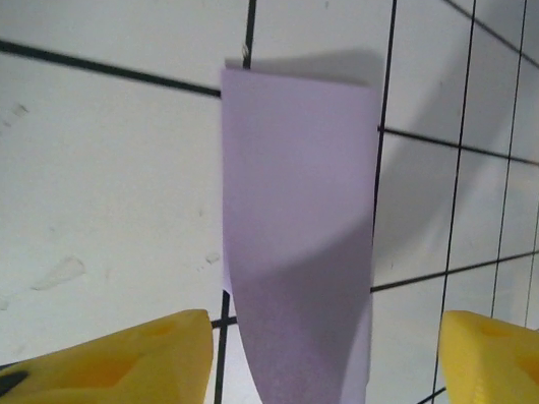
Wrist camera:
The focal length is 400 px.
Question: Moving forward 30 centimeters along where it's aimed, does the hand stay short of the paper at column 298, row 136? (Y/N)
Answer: N

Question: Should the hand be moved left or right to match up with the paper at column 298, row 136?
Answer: It's left for the paper at column 298, row 136.

